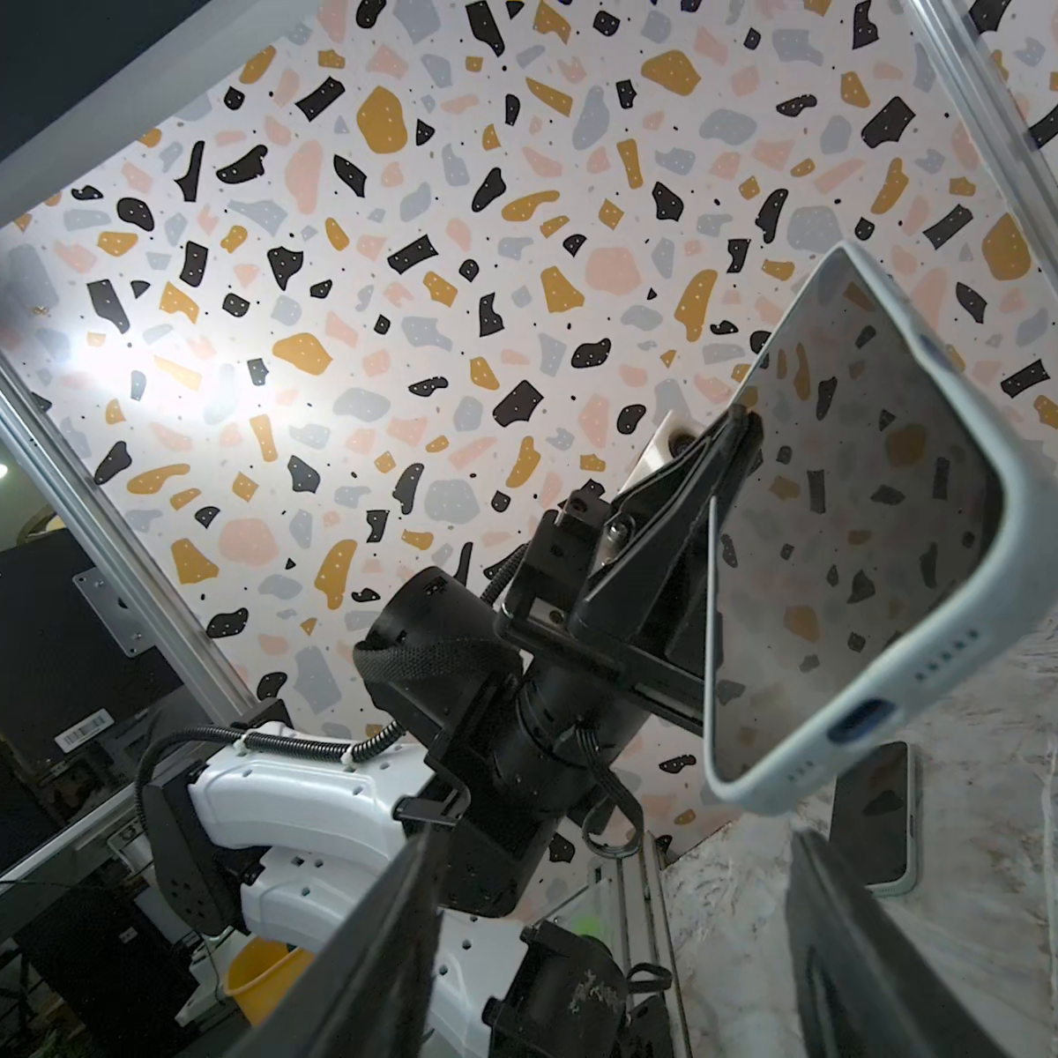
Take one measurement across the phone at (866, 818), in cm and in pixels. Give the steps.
Physical size: about 7.3 cm
Endpoints: (830, 819), (918, 818)
Size in the image = sqrt((918 - 830)^2 + (819 - 818)^2) = 88 px
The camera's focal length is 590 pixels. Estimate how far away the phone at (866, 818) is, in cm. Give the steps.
Depth = focal length * physical size / size in the image = 590 * 7.3 / 88 = 48.9 cm
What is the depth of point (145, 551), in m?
0.659
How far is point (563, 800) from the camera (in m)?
0.278
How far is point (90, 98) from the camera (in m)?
1.860
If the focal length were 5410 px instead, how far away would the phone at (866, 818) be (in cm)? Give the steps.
Depth = focal length * physical size / size in the image = 5410 * 7.3 / 88 = 448.8 cm
